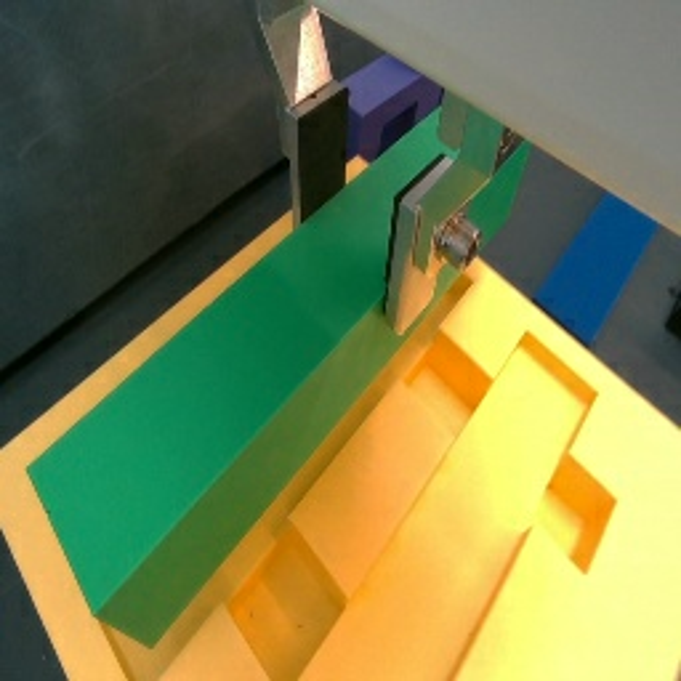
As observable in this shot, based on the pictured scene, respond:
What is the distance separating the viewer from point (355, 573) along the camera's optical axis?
157 mm

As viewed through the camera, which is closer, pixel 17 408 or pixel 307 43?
pixel 307 43

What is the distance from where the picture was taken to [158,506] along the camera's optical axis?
97 millimetres

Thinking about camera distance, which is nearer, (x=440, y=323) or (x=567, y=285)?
(x=440, y=323)

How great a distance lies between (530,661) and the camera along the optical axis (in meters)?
0.147

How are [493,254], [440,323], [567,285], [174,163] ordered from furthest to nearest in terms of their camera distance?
[493,254] → [174,163] → [567,285] → [440,323]

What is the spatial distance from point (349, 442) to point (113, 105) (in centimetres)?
22.3

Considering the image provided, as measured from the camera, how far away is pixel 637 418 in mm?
194

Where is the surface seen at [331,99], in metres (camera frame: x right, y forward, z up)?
(0.000, 0.129, 0.057)

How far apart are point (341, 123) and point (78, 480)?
109 millimetres

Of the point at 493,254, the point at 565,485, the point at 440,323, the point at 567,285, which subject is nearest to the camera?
the point at 565,485

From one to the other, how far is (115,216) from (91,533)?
8.40 inches

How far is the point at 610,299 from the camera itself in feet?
0.819

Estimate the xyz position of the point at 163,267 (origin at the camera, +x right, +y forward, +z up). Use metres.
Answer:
(-0.117, 0.287, 0.039)

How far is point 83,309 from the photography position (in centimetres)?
26.7

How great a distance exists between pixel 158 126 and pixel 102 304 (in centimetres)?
9.7

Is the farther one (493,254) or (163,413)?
(493,254)

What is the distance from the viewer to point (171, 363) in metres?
0.116

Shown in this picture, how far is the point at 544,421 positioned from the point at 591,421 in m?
0.020

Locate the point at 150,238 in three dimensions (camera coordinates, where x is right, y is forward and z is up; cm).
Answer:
(-12.3, 27.9, 5.3)

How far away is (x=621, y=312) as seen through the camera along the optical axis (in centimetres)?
29.5

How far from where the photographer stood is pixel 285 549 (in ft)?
0.592

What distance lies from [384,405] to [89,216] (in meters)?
0.205
